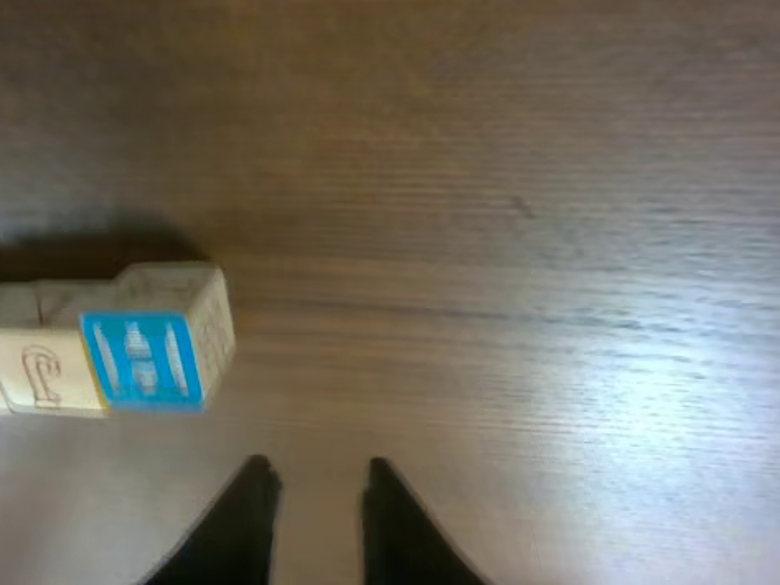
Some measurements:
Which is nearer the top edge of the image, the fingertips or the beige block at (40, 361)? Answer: the beige block at (40, 361)
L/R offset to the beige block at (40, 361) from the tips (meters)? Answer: 0.083 to the left
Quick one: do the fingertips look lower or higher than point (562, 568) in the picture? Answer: higher
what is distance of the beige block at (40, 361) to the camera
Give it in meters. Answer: 0.161
